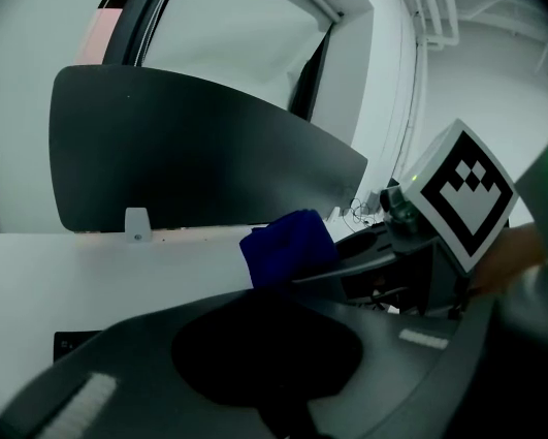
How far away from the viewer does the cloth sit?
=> Roughly 0.128 m
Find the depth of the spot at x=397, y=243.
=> Roughly 0.088 m
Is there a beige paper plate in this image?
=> No
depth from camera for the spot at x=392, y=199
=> Roughly 0.116 m
